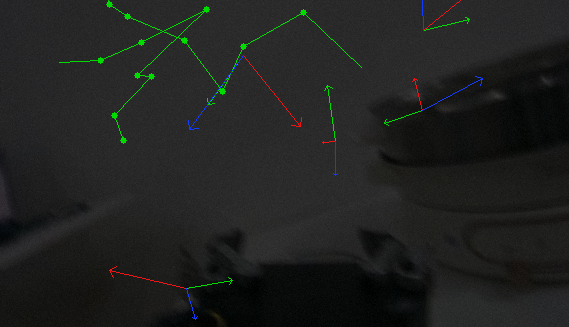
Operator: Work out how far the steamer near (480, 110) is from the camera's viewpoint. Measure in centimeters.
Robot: From the look of it, the steamer near (480, 110) is 27 cm from the camera.
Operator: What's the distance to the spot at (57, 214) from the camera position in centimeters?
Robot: The camera's distance to the spot at (57, 214) comes out to 56 cm.
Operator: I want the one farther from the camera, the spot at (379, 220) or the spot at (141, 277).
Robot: Of the spot at (379, 220) and the spot at (141, 277), the one farther from the camera is the spot at (141, 277).
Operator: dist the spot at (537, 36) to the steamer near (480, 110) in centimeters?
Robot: Between the spot at (537, 36) and the steamer near (480, 110), the distance is 58 cm.
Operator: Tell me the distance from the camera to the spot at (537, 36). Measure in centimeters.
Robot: The spot at (537, 36) lies at roughly 64 cm from the camera.
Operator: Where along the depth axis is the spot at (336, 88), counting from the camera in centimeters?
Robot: The estimated depth of the spot at (336, 88) from the camera is 68 cm.
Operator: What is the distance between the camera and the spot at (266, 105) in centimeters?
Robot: Looking through the camera, the spot at (266, 105) is about 69 cm away.
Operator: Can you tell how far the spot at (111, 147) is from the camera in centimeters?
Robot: The distance between the lens and the spot at (111, 147) is 72 cm.
